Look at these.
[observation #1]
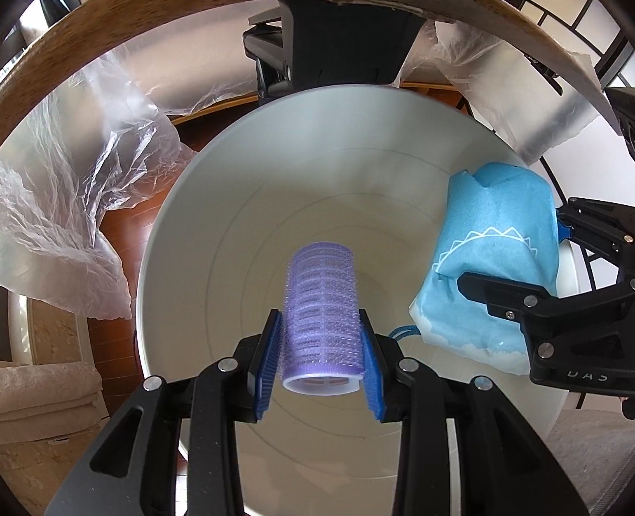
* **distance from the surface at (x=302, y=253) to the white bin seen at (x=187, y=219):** 6 cm
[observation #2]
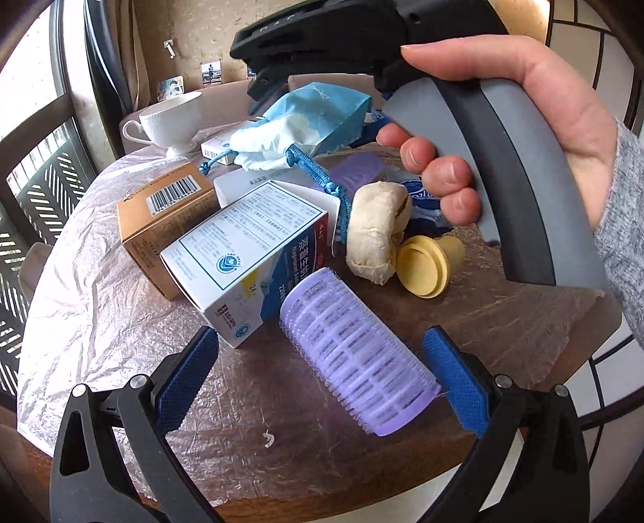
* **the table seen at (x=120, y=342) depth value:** 12 cm
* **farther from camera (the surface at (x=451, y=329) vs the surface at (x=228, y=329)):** The surface at (x=451, y=329)
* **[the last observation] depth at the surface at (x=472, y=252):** 17 cm
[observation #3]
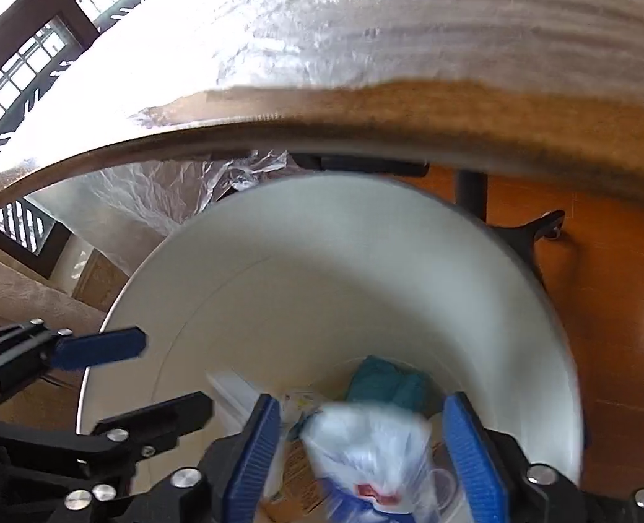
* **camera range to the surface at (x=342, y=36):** 10 cm
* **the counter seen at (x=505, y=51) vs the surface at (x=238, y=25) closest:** The counter seen at (x=505, y=51)
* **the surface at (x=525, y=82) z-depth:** 7 cm
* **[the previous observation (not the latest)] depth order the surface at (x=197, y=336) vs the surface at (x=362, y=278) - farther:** The surface at (x=362, y=278)
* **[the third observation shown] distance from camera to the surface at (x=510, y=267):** 14 cm
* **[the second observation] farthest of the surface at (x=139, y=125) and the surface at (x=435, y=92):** The surface at (x=139, y=125)
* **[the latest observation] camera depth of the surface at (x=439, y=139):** 7 cm
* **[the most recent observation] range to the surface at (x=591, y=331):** 72 cm
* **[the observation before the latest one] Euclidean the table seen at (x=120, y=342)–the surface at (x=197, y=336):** 9 cm
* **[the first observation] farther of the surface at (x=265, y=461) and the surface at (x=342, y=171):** The surface at (x=342, y=171)
